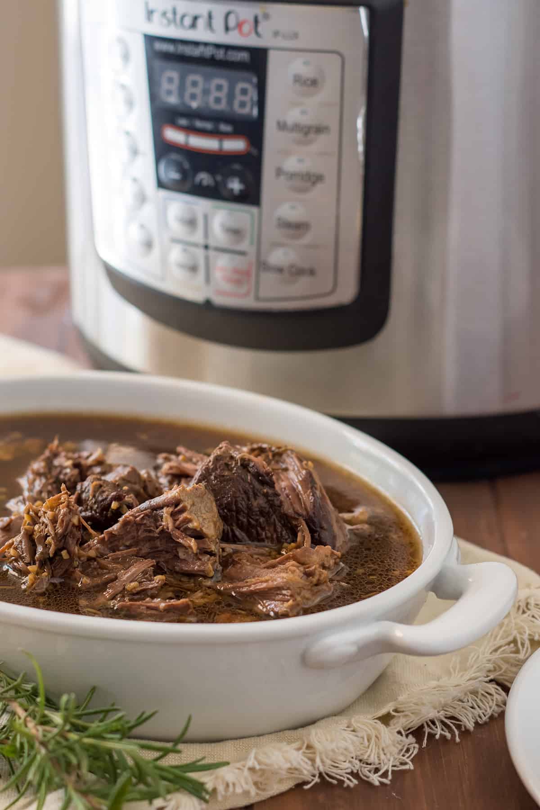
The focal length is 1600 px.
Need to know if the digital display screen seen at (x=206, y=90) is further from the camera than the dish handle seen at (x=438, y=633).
yep
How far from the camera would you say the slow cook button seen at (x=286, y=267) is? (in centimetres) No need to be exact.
82 centimetres
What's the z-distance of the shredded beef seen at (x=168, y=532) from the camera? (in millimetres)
674 millimetres
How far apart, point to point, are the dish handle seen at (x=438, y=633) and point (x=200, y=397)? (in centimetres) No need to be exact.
24 centimetres
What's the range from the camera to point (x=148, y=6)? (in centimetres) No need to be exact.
80 centimetres
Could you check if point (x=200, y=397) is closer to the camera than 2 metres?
yep
